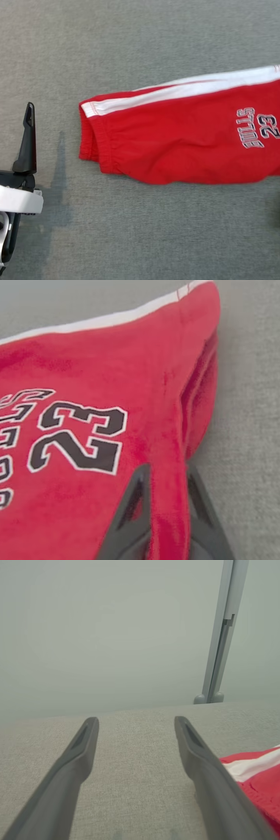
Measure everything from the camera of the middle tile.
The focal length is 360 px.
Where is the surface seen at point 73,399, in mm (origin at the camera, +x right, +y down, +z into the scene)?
(-25, -8, 140)

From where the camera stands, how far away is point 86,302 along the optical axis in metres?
0.261

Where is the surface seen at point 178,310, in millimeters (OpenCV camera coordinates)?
(17, -48, 161)

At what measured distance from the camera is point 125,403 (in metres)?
0.133

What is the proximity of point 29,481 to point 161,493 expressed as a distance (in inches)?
1.97

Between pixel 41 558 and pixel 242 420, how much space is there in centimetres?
7.5

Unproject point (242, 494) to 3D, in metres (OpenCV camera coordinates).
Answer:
(0.029, 0.021, 0.101)

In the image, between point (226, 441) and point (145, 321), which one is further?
point (145, 321)

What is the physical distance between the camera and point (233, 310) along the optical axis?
0.592ft

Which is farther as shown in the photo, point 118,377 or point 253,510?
point 118,377

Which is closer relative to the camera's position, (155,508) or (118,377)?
(155,508)

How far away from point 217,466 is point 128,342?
0.073 m

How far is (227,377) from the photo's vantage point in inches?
5.54

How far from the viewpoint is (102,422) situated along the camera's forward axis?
0.126 m

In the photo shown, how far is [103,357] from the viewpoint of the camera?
0.158 meters

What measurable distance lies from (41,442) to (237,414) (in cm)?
6.8

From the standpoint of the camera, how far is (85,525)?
0.099m

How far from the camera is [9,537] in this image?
0.101 m

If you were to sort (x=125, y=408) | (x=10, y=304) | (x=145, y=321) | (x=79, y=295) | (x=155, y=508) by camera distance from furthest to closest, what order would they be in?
(x=10, y=304) > (x=79, y=295) > (x=145, y=321) > (x=125, y=408) > (x=155, y=508)

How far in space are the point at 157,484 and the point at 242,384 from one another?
0.065 metres

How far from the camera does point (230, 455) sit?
11.2 cm

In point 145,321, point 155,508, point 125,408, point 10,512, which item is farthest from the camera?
point 145,321

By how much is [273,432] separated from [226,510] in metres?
0.031
